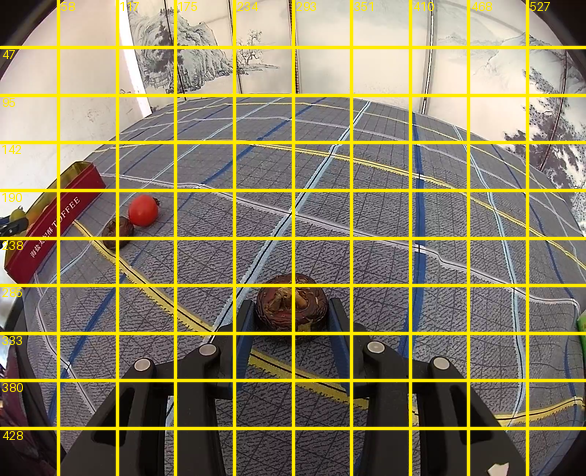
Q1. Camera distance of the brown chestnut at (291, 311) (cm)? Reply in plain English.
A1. I'd estimate 10.8 cm.

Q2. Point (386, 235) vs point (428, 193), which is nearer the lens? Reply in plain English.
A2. Pretty sure it's point (386, 235).

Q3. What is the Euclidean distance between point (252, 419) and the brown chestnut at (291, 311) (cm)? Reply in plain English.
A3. Roughly 6.3 cm in a straight line.

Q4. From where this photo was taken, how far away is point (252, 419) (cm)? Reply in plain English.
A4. I'd say 9.0 cm.

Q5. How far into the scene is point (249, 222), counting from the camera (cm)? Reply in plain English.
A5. Around 17.8 cm.

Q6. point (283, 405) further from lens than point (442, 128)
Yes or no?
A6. No.

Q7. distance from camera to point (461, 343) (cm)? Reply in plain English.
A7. Somewhere near 10.1 cm.

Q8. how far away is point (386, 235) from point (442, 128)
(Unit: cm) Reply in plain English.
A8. About 37.3 cm, straight-line.

